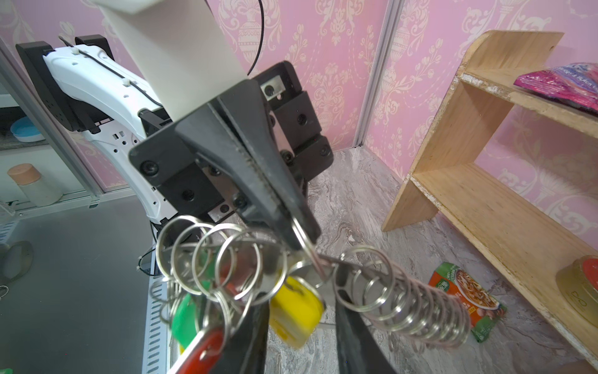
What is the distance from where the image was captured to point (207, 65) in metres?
0.11

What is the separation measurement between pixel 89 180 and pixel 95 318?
398mm

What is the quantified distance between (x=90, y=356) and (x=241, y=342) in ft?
1.85

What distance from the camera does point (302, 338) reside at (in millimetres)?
88

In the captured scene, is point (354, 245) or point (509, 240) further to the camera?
point (354, 245)

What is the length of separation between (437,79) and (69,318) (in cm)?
107.7

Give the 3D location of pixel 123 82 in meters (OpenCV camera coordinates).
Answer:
(-0.229, -0.121, 0.270)

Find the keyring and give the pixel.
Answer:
(404, 301)

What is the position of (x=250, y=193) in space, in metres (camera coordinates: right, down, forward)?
(-0.016, 0.004, 0.069)

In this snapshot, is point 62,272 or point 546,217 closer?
point 546,217

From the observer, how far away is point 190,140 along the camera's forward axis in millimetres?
92

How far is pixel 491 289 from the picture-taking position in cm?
53.6

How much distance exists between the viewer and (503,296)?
52.4 cm

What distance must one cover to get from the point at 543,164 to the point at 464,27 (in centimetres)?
37.3

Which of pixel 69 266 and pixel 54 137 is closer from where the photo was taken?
pixel 69 266

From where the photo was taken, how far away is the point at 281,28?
62.4 cm

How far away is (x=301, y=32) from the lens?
2.140 feet

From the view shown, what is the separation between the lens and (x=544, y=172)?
0.47 metres
